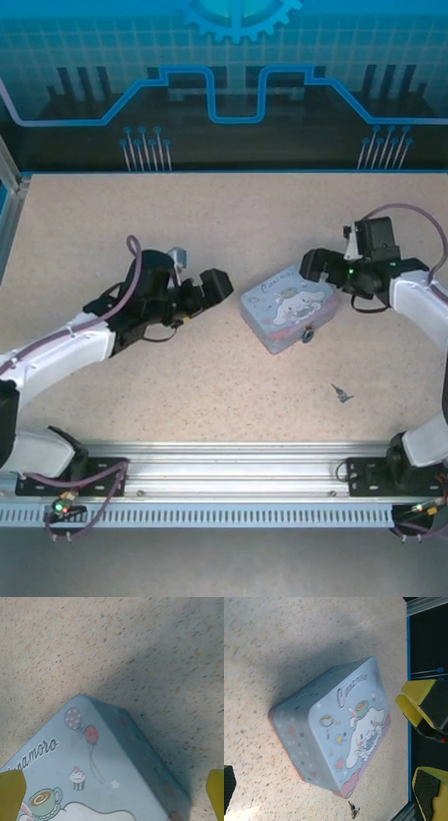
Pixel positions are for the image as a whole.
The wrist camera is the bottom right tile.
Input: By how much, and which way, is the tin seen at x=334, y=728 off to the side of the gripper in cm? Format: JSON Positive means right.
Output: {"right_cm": 1.3}
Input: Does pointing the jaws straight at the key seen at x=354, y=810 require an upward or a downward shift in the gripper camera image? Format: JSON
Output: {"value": "down"}
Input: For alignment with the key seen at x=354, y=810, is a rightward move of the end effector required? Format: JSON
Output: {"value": true}
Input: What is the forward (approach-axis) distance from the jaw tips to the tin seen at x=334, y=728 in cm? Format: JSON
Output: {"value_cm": 10.3}
